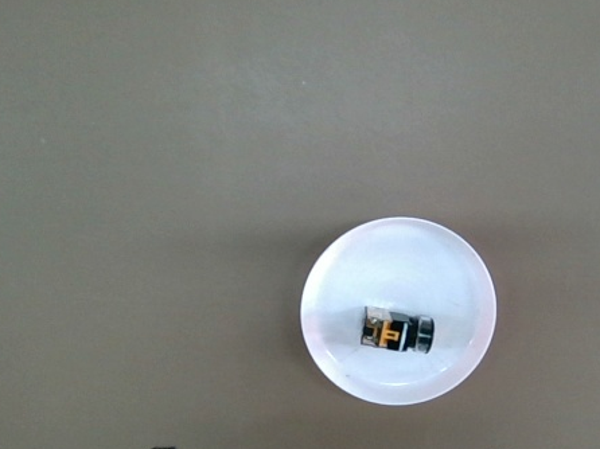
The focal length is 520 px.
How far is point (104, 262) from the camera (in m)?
0.490
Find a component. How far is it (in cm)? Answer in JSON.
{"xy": [389, 330], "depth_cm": 47.9}
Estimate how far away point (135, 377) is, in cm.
51.5
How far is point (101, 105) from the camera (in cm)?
46.1
